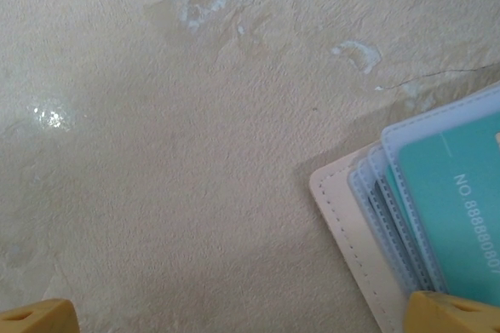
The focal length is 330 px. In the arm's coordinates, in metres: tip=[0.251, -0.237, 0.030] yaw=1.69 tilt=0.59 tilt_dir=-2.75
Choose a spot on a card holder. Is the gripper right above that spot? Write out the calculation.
Card holder: pixel (341, 229)
Where the gripper would land: (245, 298)
Gap right in the image ≈ 0.031 m
Gap up in the image ≈ 0.022 m
Image right, in the arm's axes = (cos(yaw), sin(yaw)) = (cos(1.69), sin(1.69)) = (-0.119, 0.993)
Image up, in the arm's axes = (-sin(yaw), cos(yaw)) = (-0.993, -0.119)
Move = gap right × image right + gap up × image up = 0.031 × (-0.119, 0.993) + 0.022 × (-0.993, -0.119) = (-0.026, 0.028) m
New position = tip + move = (0.251, -0.237) + (-0.026, 0.028) = (0.225, -0.209) m
Distance to move = √((-0.026)² + 0.028²) = 0.038 m
Lined up (within 0.02 m)? 0.038 ≥ 0.02, so no
